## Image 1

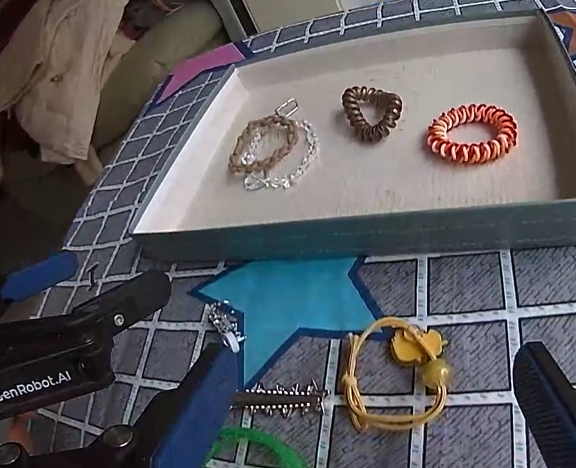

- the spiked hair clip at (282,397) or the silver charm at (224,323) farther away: the silver charm
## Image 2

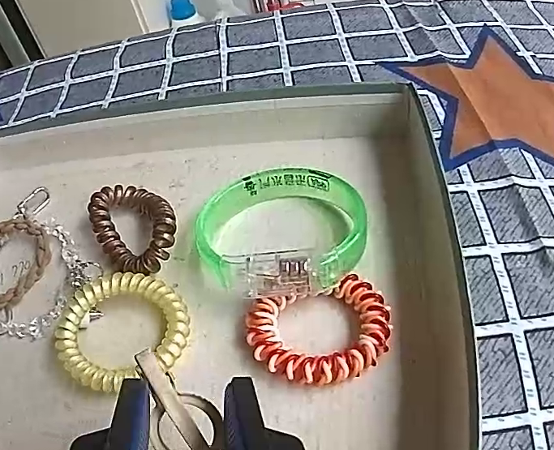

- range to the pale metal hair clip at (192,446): 4.6 in
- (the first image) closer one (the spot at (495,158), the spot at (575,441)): the spot at (575,441)
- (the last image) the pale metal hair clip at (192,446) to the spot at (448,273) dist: 4.6 in
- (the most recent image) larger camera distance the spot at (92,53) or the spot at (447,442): the spot at (92,53)
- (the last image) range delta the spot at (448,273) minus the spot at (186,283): -1.4 in
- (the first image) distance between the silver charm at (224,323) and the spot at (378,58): 10.0 in
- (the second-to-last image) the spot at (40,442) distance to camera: 10.1 in
